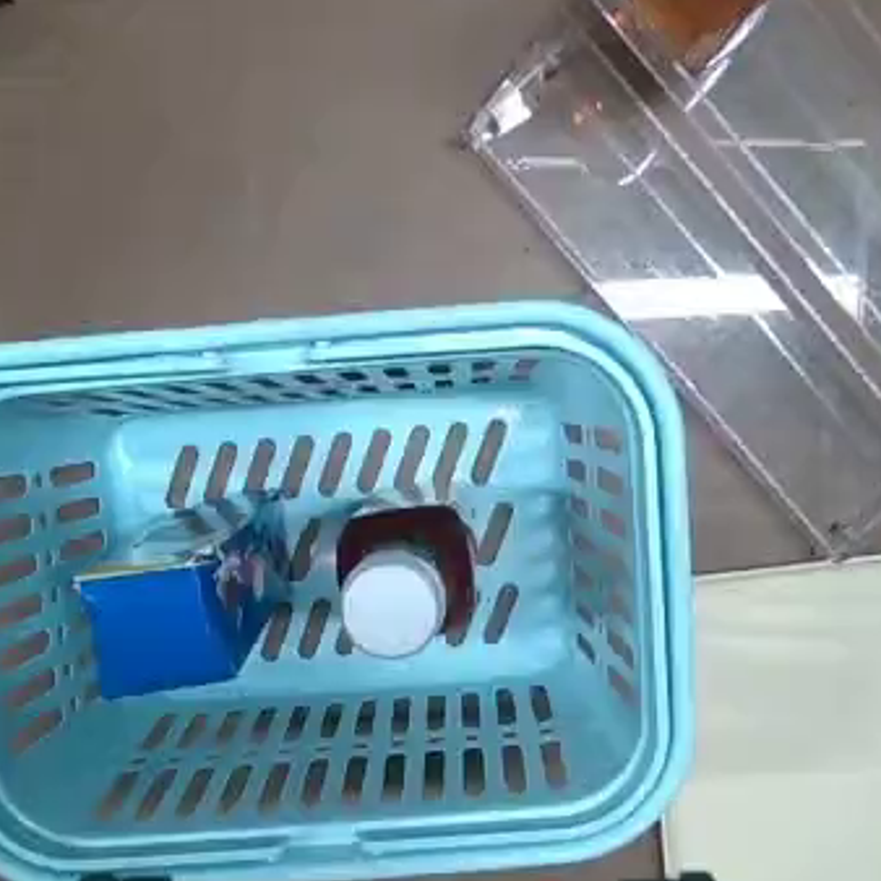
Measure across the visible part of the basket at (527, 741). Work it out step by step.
Real size ≈ 22.9 cm
Opposite edges: (269, 324), (312, 880)
Size in the image = √((312 - 269)² + (880 - 324)²) = 558 px
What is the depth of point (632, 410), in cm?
39.8
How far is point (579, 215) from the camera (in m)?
0.549
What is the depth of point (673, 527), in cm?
40.1
